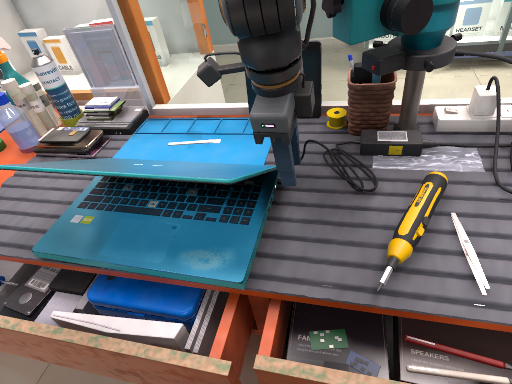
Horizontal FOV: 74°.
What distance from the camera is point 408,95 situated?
0.617 m

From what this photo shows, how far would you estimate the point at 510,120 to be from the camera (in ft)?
1.981

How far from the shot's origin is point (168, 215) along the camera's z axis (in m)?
0.549

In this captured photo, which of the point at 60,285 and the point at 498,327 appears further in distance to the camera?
the point at 60,285

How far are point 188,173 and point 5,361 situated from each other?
134.6cm

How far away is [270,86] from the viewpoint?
0.404 metres

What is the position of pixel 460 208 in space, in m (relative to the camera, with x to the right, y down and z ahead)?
(0.306, 0.025, 0.503)

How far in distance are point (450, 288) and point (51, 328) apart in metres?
0.543

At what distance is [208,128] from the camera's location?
2.572 ft

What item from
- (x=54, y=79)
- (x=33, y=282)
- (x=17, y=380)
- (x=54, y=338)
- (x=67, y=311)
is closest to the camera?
(x=54, y=338)

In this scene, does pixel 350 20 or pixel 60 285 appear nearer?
pixel 350 20

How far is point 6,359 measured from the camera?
1254 millimetres

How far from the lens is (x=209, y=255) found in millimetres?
476

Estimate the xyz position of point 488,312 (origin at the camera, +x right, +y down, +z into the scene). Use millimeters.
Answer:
(266, 138, 384)

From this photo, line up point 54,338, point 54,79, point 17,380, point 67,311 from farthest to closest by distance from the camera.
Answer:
point 17,380 > point 54,79 > point 67,311 > point 54,338

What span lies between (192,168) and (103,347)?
0.891 feet

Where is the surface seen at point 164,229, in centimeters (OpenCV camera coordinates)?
(-14.4, 5.9, 52.8)

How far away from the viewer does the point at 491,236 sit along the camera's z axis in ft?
1.517

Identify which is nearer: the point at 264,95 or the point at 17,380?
the point at 264,95

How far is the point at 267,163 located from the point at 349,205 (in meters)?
0.191

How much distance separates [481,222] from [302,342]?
0.305 meters

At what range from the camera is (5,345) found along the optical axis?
22.48 inches

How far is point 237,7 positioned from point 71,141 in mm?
608
